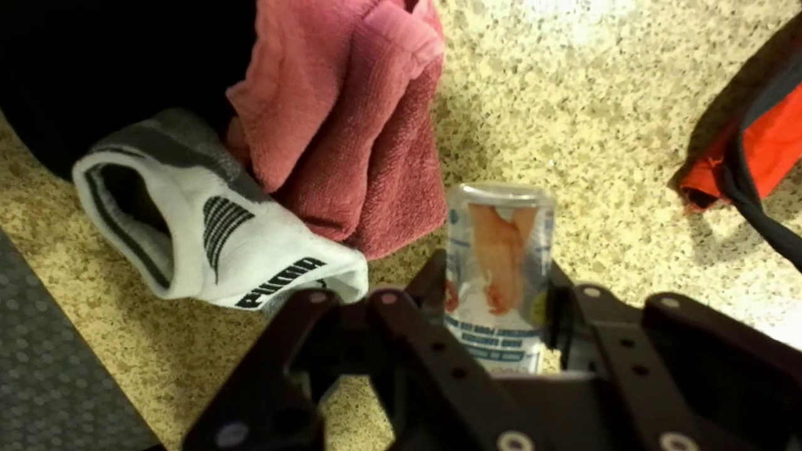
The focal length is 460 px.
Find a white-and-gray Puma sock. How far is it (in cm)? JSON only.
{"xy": [250, 250], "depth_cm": 21.1}
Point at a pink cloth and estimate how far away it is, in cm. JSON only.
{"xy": [357, 138], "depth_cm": 21.9}
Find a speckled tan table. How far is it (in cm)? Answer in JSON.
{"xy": [539, 107], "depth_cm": 25.7}
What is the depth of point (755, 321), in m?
0.299
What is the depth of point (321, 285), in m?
0.294
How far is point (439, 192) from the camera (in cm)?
26.3
